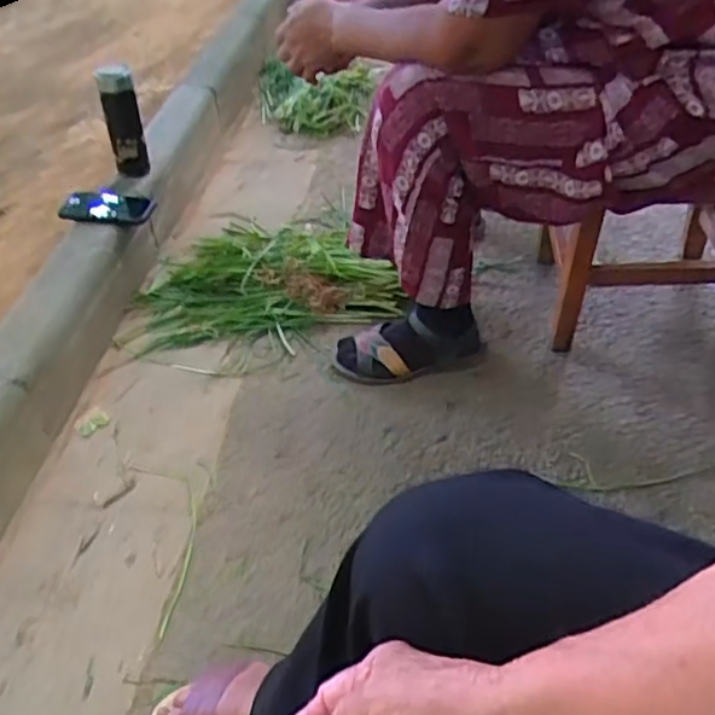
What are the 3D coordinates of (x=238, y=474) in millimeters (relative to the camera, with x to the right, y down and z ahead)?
(-167, 163, 1040)

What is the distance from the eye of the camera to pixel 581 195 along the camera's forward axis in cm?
91.4

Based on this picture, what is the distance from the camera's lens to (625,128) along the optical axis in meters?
0.873

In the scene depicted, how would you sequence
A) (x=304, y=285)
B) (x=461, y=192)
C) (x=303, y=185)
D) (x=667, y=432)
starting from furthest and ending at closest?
1. (x=303, y=185)
2. (x=304, y=285)
3. (x=667, y=432)
4. (x=461, y=192)

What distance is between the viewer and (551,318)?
124.6cm

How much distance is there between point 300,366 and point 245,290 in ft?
0.709

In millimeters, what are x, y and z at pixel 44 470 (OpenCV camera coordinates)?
(-445, 160, 1054)

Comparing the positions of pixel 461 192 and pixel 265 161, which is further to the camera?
pixel 265 161

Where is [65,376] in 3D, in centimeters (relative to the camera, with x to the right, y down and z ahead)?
(-45.1, 2.9, 114.7)

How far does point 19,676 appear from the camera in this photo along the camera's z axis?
0.842 m

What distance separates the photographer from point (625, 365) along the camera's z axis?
116.3 centimetres

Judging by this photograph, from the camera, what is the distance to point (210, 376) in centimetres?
120.9

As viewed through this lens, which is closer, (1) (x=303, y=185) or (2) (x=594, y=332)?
(2) (x=594, y=332)

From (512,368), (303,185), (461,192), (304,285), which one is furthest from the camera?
(303,185)

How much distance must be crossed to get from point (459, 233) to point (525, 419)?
0.980ft

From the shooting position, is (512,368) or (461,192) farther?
(512,368)

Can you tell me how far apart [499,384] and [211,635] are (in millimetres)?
553

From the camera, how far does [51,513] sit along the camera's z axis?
39.64 inches

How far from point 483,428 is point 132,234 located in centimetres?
74.6

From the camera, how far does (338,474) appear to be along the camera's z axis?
39.83 inches

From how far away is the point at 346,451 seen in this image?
1.056 m

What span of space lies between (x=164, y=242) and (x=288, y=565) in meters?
0.835

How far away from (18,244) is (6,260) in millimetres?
48
